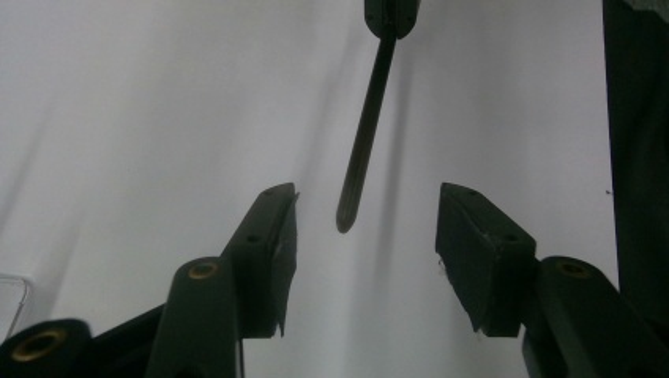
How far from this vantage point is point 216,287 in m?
0.064

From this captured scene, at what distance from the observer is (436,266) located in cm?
17.5

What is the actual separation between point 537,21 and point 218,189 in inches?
8.77

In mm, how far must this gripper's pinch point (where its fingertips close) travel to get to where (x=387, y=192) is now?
78

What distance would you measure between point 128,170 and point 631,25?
1.325ft

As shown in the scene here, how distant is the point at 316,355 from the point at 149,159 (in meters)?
0.151

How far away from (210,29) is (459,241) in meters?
0.228

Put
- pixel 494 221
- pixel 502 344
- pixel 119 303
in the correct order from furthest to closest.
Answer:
pixel 119 303 → pixel 502 344 → pixel 494 221

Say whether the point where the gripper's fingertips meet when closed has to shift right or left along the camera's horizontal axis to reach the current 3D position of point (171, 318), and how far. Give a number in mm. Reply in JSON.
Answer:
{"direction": "left", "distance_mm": 37}

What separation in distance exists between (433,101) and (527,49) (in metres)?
0.069

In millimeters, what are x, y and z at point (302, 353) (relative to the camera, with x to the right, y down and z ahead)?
(-16, 81, 167)

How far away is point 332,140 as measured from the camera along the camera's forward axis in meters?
0.201

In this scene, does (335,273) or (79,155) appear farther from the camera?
(79,155)

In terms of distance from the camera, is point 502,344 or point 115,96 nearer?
point 502,344

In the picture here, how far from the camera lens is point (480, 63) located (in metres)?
0.208

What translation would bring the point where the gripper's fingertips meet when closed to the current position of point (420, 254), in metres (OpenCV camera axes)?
(0.035, 0.027, 0.064)

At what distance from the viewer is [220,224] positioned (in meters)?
0.192

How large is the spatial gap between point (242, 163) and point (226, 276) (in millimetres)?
143

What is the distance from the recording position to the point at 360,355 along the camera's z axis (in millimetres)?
165

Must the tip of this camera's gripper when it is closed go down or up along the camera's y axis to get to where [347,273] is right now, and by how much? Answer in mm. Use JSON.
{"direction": "down", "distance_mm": 36}

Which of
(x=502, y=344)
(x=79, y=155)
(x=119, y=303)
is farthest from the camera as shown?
(x=79, y=155)

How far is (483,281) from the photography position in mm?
75

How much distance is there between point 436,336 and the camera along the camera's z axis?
0.165 meters

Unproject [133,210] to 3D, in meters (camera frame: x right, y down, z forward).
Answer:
(-0.118, 0.013, 0.199)

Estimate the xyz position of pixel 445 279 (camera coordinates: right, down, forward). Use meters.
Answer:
(0.056, 0.046, 0.172)

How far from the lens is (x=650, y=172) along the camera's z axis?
25.3 cm

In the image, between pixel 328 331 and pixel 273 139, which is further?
pixel 273 139
